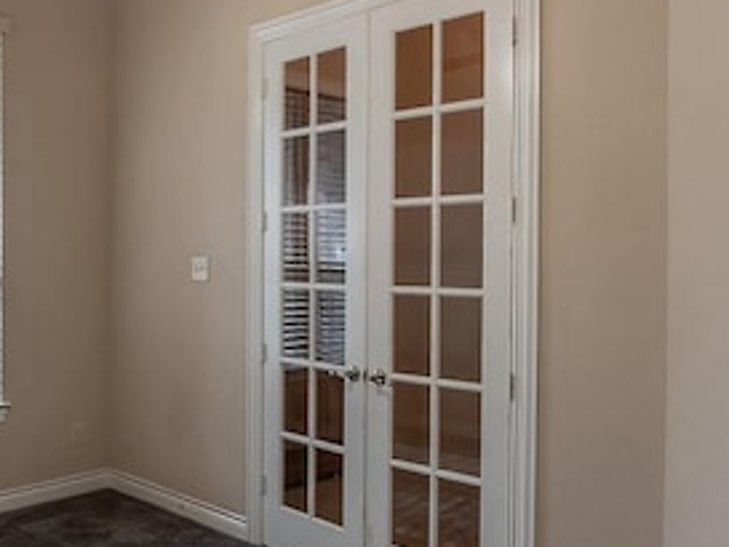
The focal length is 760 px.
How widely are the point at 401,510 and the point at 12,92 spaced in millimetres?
2778

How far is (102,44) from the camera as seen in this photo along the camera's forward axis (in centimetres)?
413

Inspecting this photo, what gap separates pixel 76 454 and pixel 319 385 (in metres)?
1.69

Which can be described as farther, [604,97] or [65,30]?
[65,30]

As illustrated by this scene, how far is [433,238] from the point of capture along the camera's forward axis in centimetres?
296

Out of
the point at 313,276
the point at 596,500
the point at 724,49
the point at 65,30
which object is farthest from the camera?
the point at 65,30

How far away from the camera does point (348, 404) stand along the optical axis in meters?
3.23

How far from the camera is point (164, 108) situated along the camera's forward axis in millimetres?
3918

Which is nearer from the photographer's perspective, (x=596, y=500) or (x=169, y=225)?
(x=596, y=500)

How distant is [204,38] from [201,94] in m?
0.28

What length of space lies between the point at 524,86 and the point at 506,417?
113cm

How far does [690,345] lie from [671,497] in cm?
46

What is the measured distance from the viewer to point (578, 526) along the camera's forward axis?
266 centimetres

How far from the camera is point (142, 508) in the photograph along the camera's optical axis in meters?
3.97

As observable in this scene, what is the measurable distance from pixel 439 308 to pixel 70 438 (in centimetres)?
235

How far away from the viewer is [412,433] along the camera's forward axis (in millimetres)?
3066

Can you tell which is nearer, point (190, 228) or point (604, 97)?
point (604, 97)

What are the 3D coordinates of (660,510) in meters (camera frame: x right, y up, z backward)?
(0.85, -0.70, -2.51)

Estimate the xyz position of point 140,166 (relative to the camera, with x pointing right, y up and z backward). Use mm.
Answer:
(-1248, 592, -4056)

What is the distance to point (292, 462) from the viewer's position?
347 centimetres

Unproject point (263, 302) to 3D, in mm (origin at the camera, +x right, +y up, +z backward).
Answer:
(-485, -132, -3512)

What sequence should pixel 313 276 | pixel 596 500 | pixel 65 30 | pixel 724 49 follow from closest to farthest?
pixel 724 49 < pixel 596 500 < pixel 313 276 < pixel 65 30

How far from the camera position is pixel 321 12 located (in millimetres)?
3237
